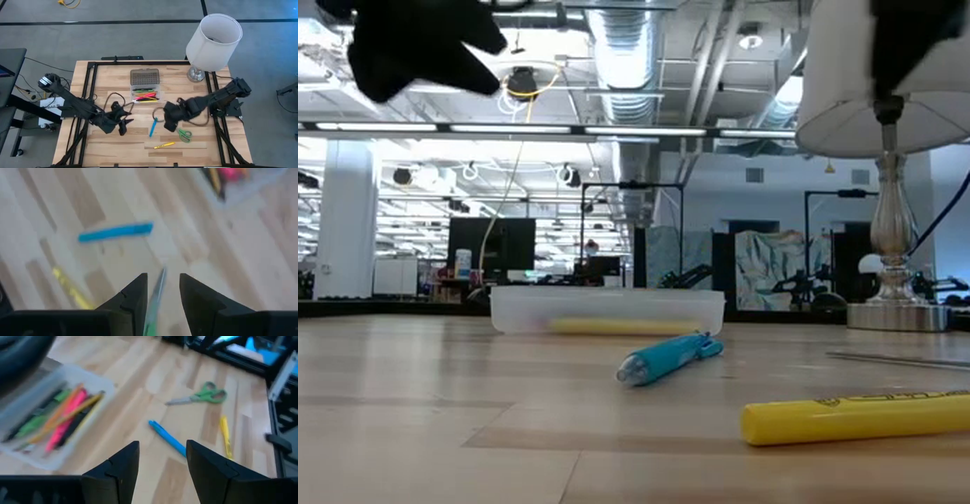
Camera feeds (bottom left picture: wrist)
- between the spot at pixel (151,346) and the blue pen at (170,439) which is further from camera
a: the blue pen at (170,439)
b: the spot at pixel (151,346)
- b
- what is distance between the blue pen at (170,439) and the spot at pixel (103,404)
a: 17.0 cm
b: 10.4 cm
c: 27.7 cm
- a
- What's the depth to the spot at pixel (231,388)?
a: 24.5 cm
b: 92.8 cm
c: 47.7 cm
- c
